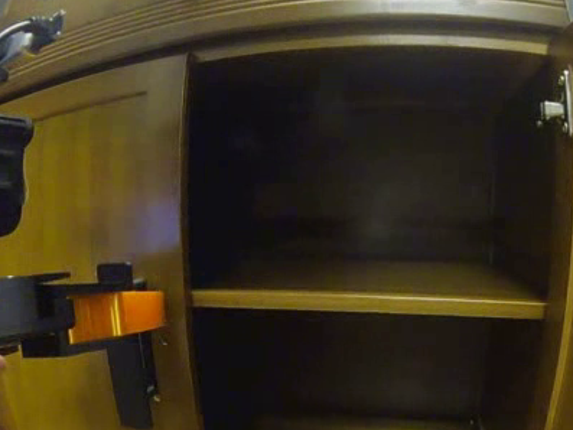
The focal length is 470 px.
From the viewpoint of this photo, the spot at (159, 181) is 0.347 m away.
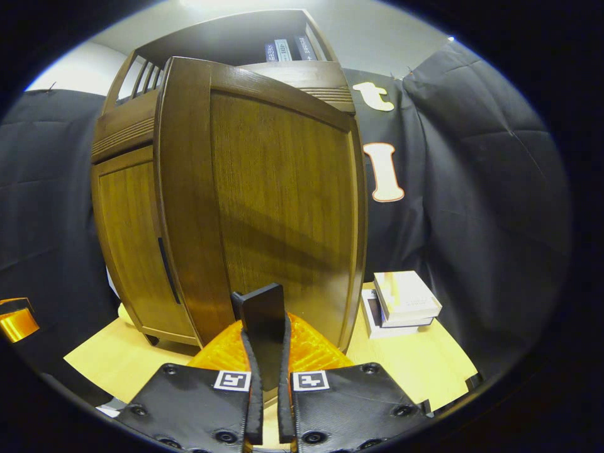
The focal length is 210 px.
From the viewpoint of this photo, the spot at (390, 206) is 0.761 m away.
